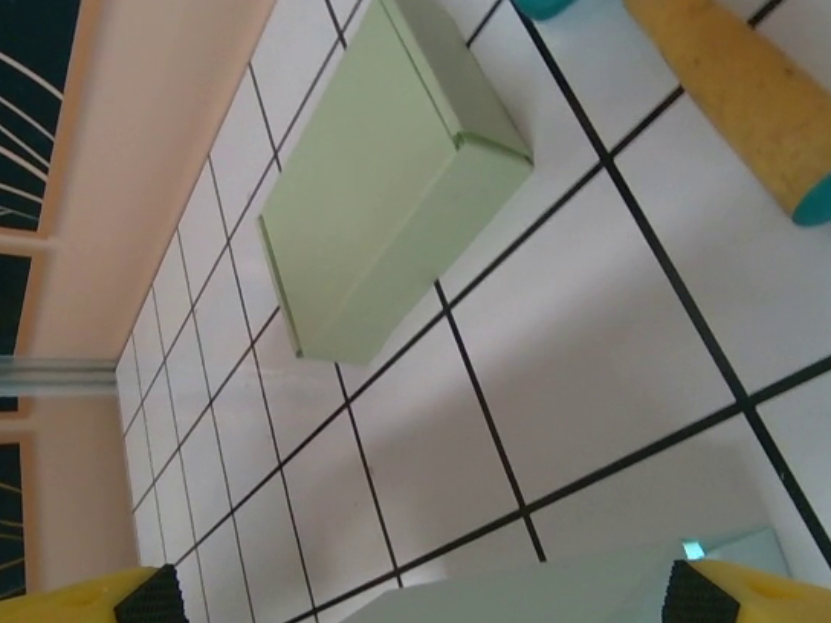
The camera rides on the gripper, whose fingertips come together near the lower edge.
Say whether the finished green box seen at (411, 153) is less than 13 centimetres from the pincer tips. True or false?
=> False.
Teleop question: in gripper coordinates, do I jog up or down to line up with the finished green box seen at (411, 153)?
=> Up.
